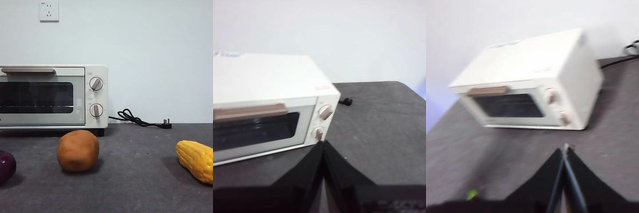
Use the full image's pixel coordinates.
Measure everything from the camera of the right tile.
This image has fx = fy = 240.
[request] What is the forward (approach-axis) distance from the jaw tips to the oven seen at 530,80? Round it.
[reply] Around 41 cm forward.
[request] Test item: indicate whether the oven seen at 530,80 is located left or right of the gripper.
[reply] From what I can see, left.
